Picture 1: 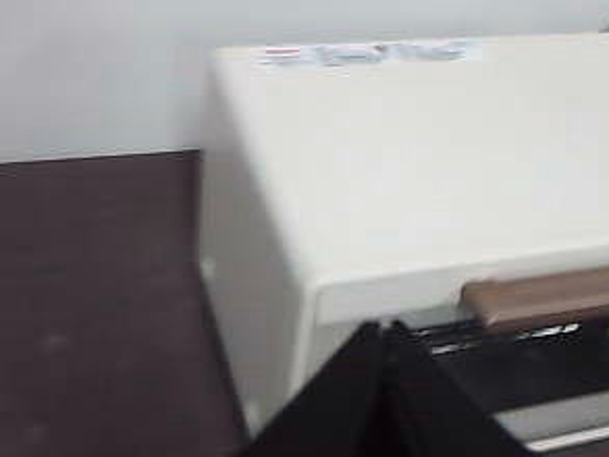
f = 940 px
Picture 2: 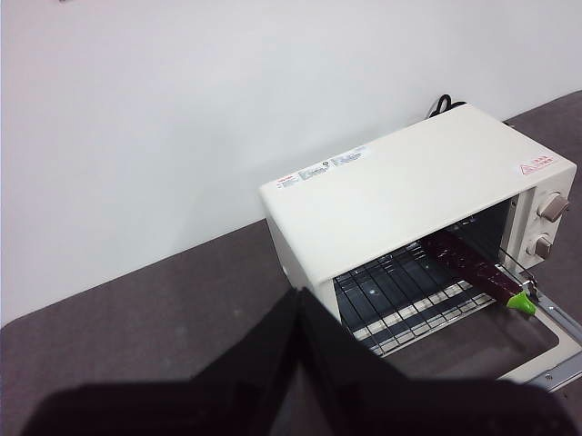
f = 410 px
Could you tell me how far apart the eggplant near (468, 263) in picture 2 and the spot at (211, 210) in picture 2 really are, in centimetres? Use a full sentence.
The eggplant near (468, 263) in picture 2 and the spot at (211, 210) in picture 2 sit about 48.4 cm from each other.
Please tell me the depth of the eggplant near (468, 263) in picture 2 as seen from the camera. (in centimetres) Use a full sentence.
The distance between the camera and the eggplant near (468, 263) in picture 2 comes out to 54.2 cm.
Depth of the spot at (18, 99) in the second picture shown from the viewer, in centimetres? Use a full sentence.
The distance between the camera and the spot at (18, 99) in the second picture shown comes out to 57.9 cm.
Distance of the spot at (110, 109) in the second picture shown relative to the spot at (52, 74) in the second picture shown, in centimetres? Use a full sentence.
In the real scene, the spot at (52, 74) in the second picture shown and the spot at (110, 109) in the second picture shown are separated by 8.6 cm, point to point.
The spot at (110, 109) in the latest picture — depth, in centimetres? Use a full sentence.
The spot at (110, 109) in the latest picture lies at roughly 63.1 cm from the camera.
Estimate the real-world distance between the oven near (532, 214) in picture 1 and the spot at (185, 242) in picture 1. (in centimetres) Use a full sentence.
The actual distance between the oven near (532, 214) in picture 1 and the spot at (185, 242) in picture 1 is close to 34.3 cm.
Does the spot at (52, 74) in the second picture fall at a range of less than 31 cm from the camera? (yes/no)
No.
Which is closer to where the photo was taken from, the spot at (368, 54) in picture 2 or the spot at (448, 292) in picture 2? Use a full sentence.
Looking at the spot at (368, 54) in picture 2 and the spot at (448, 292) in picture 2, the camera sits closer to the spot at (448, 292) in picture 2.
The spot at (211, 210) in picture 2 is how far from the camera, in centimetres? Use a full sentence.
Relative to the camera, the spot at (211, 210) in picture 2 sits at a depth of 81.3 cm.
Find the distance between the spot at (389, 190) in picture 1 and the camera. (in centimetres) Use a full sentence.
The spot at (389, 190) in picture 1 lies at roughly 47.5 cm from the camera.
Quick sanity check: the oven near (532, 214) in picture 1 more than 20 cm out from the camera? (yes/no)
Yes.
